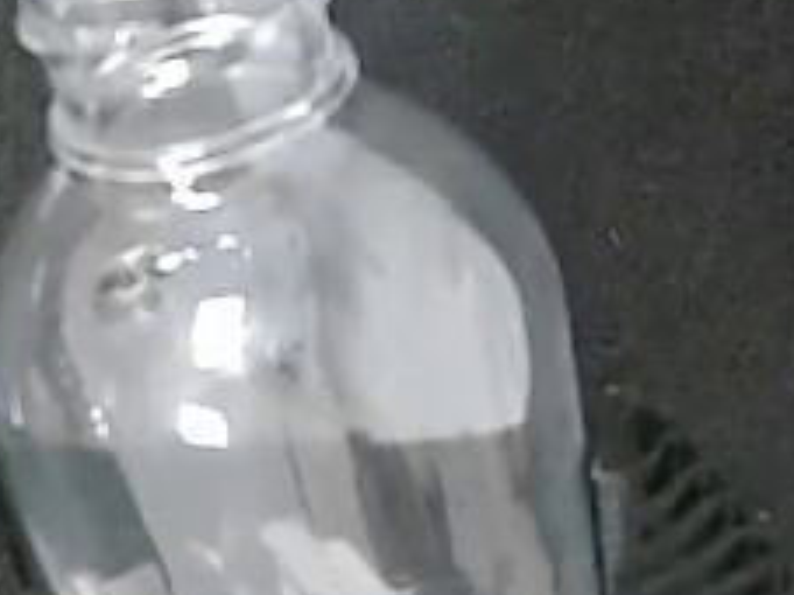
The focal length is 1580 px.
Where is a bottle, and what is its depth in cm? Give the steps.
Location: (278, 369)
Opposite edges: (30, 531), (580, 450)
Size in pixels = √((580 − 30)² + (531 − 450)²) = 556 px
True size ≈ 4.5 cm
Distance = focal length × true size / size in pixels = 1580 × 4.5 / 556 = 12.8 cm
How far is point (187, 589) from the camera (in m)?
0.126
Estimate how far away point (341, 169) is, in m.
0.122
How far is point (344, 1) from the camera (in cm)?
19.7
